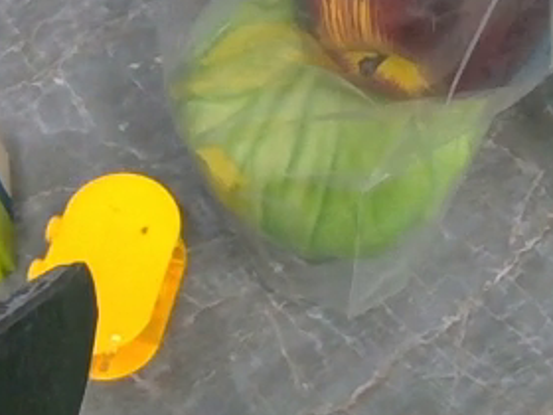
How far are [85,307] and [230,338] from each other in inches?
6.21

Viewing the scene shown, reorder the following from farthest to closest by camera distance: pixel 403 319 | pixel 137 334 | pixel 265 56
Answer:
pixel 403 319 → pixel 137 334 → pixel 265 56

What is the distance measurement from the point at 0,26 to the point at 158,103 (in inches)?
2.94

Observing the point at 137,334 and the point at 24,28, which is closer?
the point at 137,334

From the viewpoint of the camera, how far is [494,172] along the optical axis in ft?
1.098

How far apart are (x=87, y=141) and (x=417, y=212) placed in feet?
0.446

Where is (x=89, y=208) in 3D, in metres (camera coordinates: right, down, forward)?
(-0.061, 0.000, 0.288)

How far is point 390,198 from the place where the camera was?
0.853 feet

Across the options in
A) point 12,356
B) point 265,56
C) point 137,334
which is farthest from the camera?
point 137,334

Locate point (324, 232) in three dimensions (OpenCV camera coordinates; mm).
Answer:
(16, 8, 273)

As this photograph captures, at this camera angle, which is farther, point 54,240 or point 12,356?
point 54,240

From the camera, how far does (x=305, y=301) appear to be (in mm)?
310

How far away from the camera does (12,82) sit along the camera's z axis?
346 mm

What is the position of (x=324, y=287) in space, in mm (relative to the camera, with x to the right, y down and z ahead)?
(18, 29, 311)

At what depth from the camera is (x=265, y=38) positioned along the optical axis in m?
0.236

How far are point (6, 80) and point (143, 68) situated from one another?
0.053 m

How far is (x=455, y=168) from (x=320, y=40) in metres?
0.071

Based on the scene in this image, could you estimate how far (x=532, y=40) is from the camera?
0.679ft

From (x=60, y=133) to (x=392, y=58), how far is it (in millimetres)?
168

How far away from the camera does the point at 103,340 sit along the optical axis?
27.0 centimetres

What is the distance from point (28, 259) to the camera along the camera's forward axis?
314mm

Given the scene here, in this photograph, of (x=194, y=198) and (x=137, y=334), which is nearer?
(x=137, y=334)

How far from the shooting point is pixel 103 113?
13.44 inches
